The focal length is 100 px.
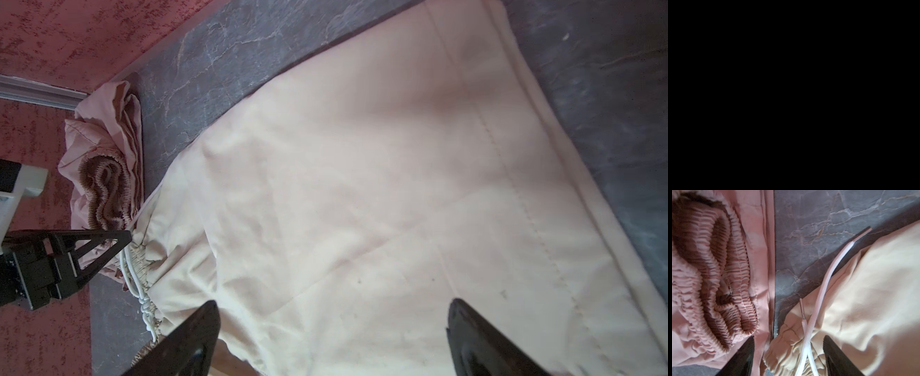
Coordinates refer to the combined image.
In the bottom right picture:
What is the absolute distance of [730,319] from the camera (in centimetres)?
11.7

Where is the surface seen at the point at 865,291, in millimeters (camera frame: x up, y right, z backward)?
(-9, 75, -119)

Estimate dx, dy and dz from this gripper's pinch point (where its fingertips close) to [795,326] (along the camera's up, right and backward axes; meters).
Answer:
(0.002, 0.006, -0.028)

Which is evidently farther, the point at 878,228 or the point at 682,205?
the point at 878,228

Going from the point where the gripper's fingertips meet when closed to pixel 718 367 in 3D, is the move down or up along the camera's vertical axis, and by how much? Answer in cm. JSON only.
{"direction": "down", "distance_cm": 7.3}

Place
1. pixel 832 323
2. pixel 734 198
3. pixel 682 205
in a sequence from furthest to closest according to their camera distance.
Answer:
pixel 832 323
pixel 734 198
pixel 682 205

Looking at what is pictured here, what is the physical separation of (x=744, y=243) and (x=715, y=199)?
3.9 centimetres

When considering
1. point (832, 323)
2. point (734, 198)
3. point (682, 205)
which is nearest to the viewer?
point (682, 205)

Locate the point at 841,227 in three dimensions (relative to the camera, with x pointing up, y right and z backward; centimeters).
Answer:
(5.3, 4.6, -11.0)

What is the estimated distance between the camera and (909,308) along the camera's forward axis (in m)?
0.118

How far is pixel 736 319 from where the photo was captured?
0.121 m

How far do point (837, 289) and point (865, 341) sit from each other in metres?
0.071

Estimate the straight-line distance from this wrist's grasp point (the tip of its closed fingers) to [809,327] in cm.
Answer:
2.6

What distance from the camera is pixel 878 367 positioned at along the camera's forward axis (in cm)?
13.1

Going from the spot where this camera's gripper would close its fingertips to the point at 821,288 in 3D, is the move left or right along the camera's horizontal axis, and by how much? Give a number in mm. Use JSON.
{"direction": "right", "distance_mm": 34}

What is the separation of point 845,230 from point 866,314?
0.289ft

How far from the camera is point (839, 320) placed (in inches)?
4.97

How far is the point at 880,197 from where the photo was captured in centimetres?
10.2

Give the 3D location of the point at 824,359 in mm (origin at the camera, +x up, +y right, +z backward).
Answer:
(-82, 32, -123)

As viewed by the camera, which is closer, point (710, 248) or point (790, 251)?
point (710, 248)

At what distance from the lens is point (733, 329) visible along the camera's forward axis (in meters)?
0.117

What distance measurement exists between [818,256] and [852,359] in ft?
0.401

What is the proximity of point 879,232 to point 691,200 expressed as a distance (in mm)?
167

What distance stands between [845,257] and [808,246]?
41 millimetres

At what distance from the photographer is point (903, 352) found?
0.418 feet

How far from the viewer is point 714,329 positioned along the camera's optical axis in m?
0.099

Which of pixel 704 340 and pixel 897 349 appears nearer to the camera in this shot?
pixel 704 340
